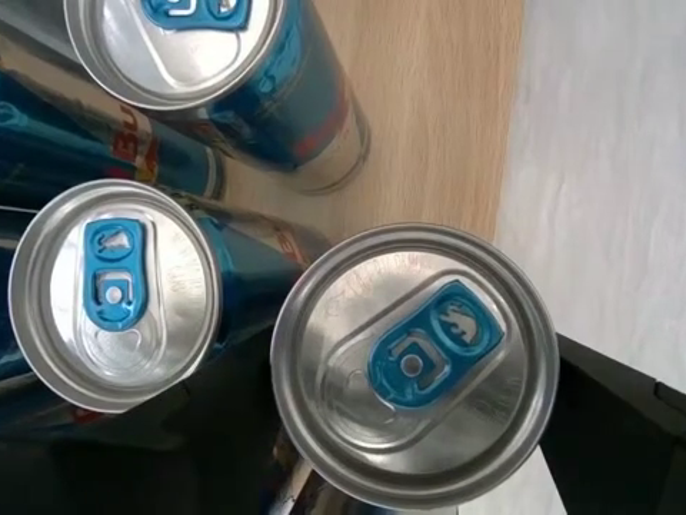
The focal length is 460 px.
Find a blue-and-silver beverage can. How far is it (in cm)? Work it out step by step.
Location: (155, 273)
Edges: (12, 266), (253, 334)
Apparent size = √((253 − 12)² + (334 − 266)²) = 250 px
Physical size ≈ 4.5 cm
Distance = focal length × physical size ÷ apparent size = 460 × 4.5 ÷ 250 = 8.3 cm
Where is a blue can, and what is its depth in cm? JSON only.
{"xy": [12, 130], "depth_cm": 10.8}
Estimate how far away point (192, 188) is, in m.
0.19
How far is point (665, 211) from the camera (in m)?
0.24
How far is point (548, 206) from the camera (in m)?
0.25
